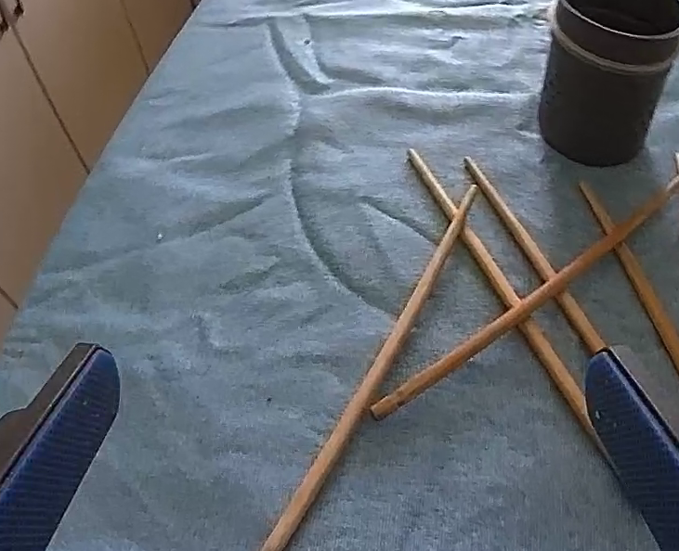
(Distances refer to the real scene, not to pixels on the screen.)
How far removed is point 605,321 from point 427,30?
0.28 metres

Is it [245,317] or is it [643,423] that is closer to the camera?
[643,423]

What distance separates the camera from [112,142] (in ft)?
1.25

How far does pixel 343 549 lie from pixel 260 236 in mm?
177

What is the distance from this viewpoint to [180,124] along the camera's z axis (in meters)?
0.38

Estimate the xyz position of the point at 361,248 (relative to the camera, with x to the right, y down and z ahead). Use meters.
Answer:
(0.012, -0.015, 0.307)

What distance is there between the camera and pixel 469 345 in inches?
10.12

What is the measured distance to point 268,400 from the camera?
264mm

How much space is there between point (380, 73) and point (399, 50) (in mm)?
33

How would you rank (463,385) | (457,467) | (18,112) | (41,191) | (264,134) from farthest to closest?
(41,191), (18,112), (264,134), (463,385), (457,467)

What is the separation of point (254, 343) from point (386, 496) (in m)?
0.10

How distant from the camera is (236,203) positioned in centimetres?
33.6

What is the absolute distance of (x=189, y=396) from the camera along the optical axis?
268mm

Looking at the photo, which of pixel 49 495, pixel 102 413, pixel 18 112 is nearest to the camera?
pixel 49 495

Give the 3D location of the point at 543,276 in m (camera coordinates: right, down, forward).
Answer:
(0.104, 0.003, 0.280)

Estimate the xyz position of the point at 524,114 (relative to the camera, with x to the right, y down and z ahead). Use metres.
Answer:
(0.123, -0.104, 0.353)

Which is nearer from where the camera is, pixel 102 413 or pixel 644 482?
pixel 644 482

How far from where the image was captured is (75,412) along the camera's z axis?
0.10m

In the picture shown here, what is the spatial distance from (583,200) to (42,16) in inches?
44.44

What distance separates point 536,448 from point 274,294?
0.496 ft

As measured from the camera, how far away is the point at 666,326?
0.823 feet

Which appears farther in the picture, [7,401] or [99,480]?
[7,401]

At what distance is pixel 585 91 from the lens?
0.926 feet
